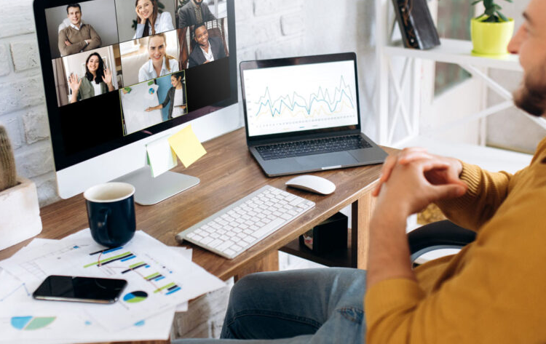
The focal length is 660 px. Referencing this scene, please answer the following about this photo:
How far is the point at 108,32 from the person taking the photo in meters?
1.35

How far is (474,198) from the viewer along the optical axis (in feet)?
4.14

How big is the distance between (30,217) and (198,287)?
1.37 feet

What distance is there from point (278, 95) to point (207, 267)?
0.69m

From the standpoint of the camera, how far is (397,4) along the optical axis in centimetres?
233

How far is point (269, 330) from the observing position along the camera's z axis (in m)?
1.44

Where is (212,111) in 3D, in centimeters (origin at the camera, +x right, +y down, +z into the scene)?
(-15, -15, 165)

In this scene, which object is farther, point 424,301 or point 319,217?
point 319,217

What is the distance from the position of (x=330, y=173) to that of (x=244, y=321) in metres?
0.41

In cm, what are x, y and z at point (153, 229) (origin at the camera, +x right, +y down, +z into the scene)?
(-25, 12, 137)

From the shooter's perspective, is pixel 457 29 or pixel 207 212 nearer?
pixel 207 212

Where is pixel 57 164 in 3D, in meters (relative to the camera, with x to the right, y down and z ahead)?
(-0.42, -0.01, 1.32)

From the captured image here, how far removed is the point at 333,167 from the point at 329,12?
31.5 inches

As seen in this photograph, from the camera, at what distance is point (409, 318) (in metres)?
0.90

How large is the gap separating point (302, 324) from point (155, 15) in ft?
2.41

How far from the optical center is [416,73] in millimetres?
2819

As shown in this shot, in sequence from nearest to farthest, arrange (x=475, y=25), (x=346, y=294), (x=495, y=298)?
(x=495, y=298) → (x=346, y=294) → (x=475, y=25)

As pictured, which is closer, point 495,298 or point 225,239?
point 495,298

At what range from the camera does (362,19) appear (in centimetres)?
240

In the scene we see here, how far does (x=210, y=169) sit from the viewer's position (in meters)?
1.66

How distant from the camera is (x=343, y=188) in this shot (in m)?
1.52

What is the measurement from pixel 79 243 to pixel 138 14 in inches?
19.2

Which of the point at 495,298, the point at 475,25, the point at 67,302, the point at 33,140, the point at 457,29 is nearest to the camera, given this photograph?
the point at 495,298
